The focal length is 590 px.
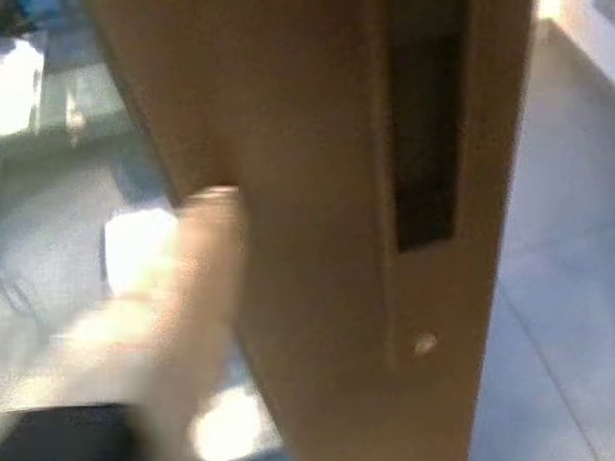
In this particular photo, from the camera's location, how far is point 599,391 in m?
1.16

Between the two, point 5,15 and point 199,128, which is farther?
point 5,15

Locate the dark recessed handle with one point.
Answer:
(425, 103)

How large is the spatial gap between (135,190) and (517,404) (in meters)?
1.14

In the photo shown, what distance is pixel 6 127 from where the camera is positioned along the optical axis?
1.78 meters

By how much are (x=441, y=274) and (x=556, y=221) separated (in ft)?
4.64

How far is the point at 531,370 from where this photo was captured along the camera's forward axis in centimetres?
121.2

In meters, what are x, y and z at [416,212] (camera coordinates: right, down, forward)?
(0.029, -0.005, 0.156)

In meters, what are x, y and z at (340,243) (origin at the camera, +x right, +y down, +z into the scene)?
(0.009, 0.004, 0.157)

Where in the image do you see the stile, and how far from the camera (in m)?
[312,177], 0.139 m

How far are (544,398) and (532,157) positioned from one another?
720 mm

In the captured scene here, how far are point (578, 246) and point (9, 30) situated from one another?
1.61 metres

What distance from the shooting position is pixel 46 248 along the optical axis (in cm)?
160.1

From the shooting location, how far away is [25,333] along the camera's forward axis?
1440 mm

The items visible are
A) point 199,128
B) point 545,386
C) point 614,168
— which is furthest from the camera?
point 614,168

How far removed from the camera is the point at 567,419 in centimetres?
113.6

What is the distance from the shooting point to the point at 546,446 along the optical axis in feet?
3.64

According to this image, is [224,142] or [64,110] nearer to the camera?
[224,142]

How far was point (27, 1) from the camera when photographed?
5.542 feet
